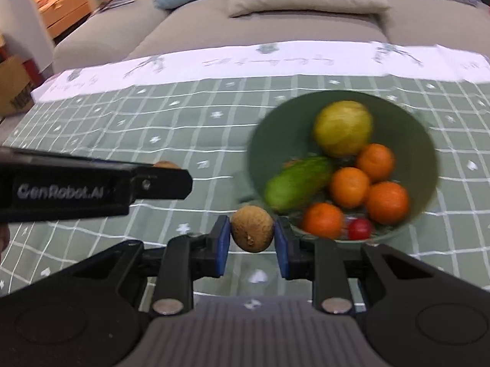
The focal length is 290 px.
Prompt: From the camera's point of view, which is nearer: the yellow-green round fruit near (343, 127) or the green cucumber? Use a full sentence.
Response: Of the yellow-green round fruit near (343, 127) and the green cucumber, the lower depth value goes to the green cucumber.

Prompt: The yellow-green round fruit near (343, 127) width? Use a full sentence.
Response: Measured across, the yellow-green round fruit near (343, 127) comes to 6.9cm.

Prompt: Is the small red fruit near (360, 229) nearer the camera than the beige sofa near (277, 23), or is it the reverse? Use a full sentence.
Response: Of the small red fruit near (360, 229) and the beige sofa, the shallower in depth is the small red fruit.

